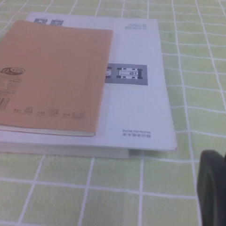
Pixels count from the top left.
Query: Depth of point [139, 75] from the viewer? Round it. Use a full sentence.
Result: Seen from the camera, point [139, 75] lies at a depth of 0.35 metres.
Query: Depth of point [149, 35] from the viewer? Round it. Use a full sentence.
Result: Seen from the camera, point [149, 35] lies at a depth of 0.43 metres.
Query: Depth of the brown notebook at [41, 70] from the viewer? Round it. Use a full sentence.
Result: Seen from the camera, the brown notebook at [41, 70] lies at a depth of 0.33 metres.
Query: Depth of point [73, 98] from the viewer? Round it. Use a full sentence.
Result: Seen from the camera, point [73, 98] lies at a depth of 0.30 metres.
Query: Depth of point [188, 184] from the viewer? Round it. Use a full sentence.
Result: Seen from the camera, point [188, 184] lies at a depth of 0.25 metres.
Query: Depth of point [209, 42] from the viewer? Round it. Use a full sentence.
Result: Seen from the camera, point [209, 42] lies at a depth of 0.45 metres.
